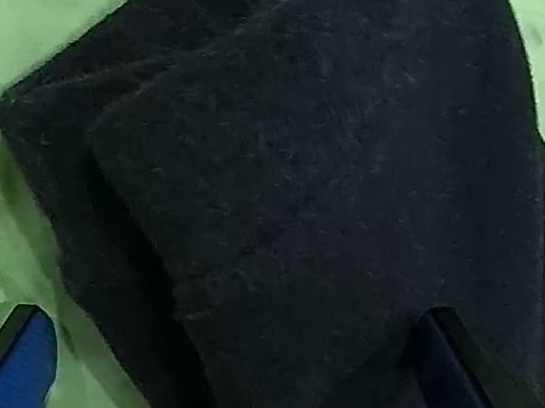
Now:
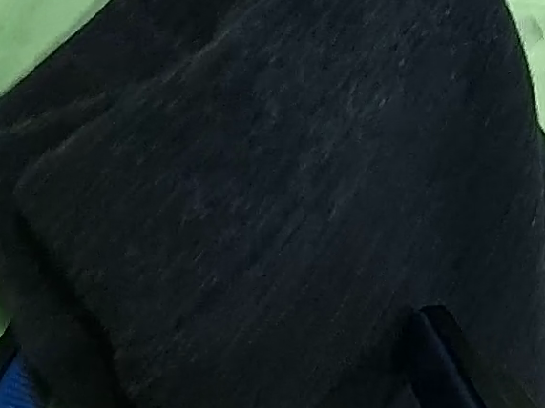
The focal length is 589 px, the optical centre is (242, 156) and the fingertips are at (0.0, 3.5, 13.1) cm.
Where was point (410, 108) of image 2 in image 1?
[434, 88]
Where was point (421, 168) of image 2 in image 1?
[443, 145]
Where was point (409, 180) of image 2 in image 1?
[433, 155]
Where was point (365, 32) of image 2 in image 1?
[398, 13]
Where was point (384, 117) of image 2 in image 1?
[412, 93]
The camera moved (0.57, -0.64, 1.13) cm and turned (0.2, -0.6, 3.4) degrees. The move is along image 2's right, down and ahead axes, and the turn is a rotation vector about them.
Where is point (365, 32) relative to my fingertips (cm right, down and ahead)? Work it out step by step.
Match in image 1: (398, 13)
Lens distortion: too large to triangulate
Estimated depth ≈ 11.1 cm
Right of the camera = (x − centre x) × depth ÷ focal length = (365 − 242) × 11.1 ÷ 589 = 2.3 cm
Down from the camera = (y − centre y) × depth ÷ focal length = (32 − 156) × 11.1 ÷ 589 = -2.3 cm
From the fingertips = (right, down, depth) − fingertips = (2.3, -2.3, 11.1) − (0.0, 3.5, 13.1) = (2.3, -5.8, -2.0) cm
If I closed now, would that point be between the fingertips? no
